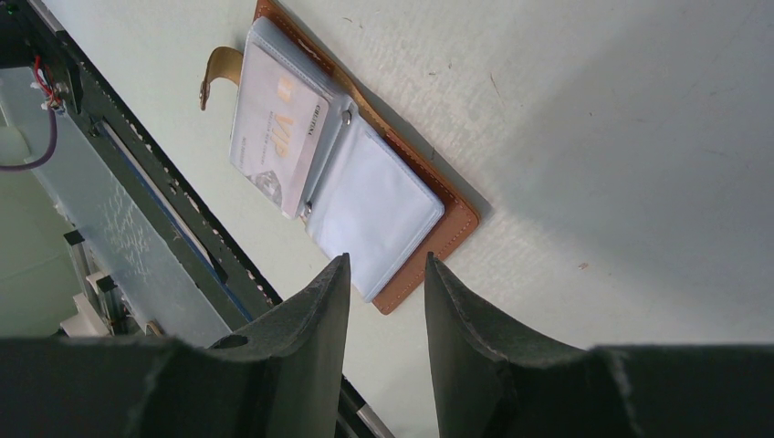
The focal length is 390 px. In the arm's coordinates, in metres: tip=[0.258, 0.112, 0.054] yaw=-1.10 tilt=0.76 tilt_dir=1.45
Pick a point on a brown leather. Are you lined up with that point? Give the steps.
Brown leather: pixel (460, 218)
Going straight down, the gripper lands at: (433, 229)
Error right in the image ≈ 0.009 m
Error up in the image ≈ 0.006 m
Image right, in the arm's axes = (cos(yaw), sin(yaw)) = (cos(-1.10), sin(-1.10)) = (0.454, -0.891)
Image up, in the arm's axes = (-sin(yaw), cos(yaw)) = (0.891, 0.454)
Move = error right × image right + error up × image up = 0.009 × (0.454, -0.891) + 0.006 × (0.891, 0.454) = (0.009, -0.005) m
New position = tip + move = (0.258, 0.112) + (0.009, -0.005) = (0.267, 0.107) m
Length of the move = √(0.009² + (-0.005)²) = 0.010 m
Lined up (within 0.02 m)? 0.010 < 0.02, so yes
